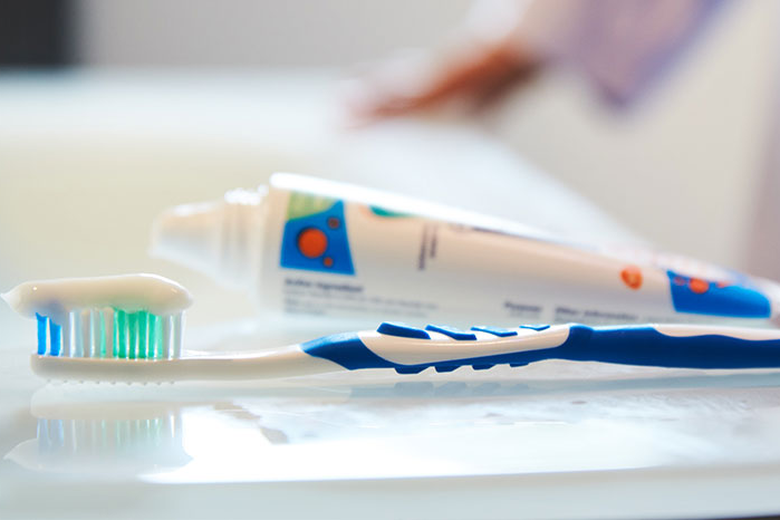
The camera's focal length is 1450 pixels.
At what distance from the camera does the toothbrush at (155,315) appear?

About 30.1 centimetres from the camera.

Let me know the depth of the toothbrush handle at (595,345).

About 31.3 centimetres from the camera.

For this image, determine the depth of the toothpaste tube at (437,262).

34.6 centimetres or so.

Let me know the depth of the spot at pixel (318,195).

It's 34.9 centimetres away.

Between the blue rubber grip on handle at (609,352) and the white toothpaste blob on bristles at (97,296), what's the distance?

I'd say 10.9 centimetres.

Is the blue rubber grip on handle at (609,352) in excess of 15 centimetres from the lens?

yes

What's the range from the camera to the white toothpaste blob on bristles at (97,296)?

The camera is 29.7 centimetres from the white toothpaste blob on bristles at (97,296).

